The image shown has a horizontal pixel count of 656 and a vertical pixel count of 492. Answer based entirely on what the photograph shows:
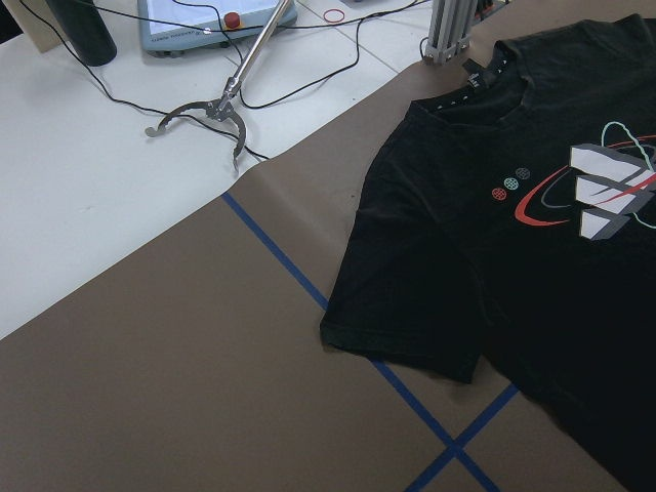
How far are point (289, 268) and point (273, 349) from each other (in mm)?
98

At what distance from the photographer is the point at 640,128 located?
62.3cm

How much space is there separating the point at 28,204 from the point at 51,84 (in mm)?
277

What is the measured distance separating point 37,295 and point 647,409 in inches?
29.60

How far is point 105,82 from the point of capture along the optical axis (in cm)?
88.2

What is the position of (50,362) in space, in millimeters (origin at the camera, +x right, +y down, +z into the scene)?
(-302, 123, 516)

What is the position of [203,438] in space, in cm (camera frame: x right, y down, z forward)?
(-12.3, 18.7, 47.0)

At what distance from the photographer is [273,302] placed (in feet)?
1.761

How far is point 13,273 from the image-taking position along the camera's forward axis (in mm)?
690

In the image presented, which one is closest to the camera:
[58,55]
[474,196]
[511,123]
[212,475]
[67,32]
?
[212,475]

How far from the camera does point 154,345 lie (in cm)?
51.9

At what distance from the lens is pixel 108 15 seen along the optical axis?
3.209ft

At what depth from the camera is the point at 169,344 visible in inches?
20.44

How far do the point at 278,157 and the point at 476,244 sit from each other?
27.8 centimetres

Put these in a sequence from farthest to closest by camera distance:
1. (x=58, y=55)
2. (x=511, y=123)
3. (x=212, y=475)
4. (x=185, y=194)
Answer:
(x=58, y=55) → (x=185, y=194) → (x=511, y=123) → (x=212, y=475)

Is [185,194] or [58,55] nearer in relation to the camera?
[185,194]

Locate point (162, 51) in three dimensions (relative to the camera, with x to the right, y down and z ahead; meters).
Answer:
(-0.318, -0.378, 0.913)

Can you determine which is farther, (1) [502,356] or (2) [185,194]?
(2) [185,194]

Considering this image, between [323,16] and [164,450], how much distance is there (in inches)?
32.49

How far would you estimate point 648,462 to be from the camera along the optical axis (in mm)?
434

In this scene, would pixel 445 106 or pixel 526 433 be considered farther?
pixel 445 106

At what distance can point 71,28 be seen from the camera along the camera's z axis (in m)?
0.842

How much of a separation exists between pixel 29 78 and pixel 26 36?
133 mm
